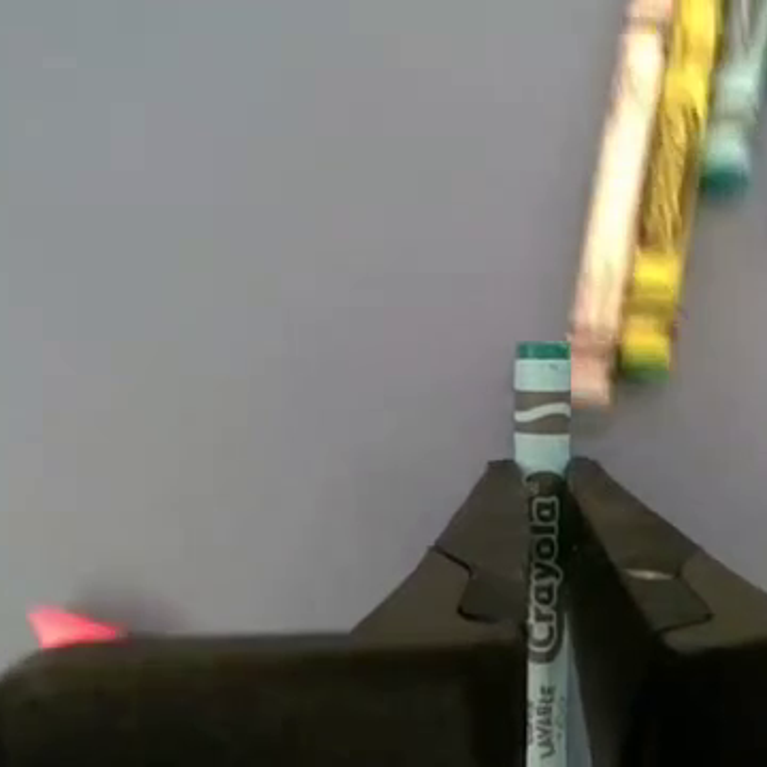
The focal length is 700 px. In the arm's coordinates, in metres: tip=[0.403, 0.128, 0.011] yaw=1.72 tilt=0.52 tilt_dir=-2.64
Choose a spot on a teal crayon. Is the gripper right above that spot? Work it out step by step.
Teal crayon: pixel (544, 405)
Where the gripper would land: (560, 494)
Error right in the image ≈ 0.000 m
Error up in the image ≈ 0.013 m
Image right, in the arm's axes = (cos(yaw), sin(yaw)) = (cos(1.72), sin(1.72)) = (-0.149, 0.989)
Image up, in the arm's axes = (-sin(yaw), cos(yaw)) = (-0.989, -0.149)
Move = error right * image right + error up * image up = 0.000 * (-0.149, 0.989) + 0.013 * (-0.989, -0.149) = (-0.013, -0.002) m
Target = tip + move = (0.403, 0.128) + (-0.013, -0.002) = (0.390, 0.126) m
Distance to move = sqrt((-0.013)^2 + (-0.002)^2) = 0.013 m
Lined up (within 0.02 m)? 0.013 < 0.02, so yes
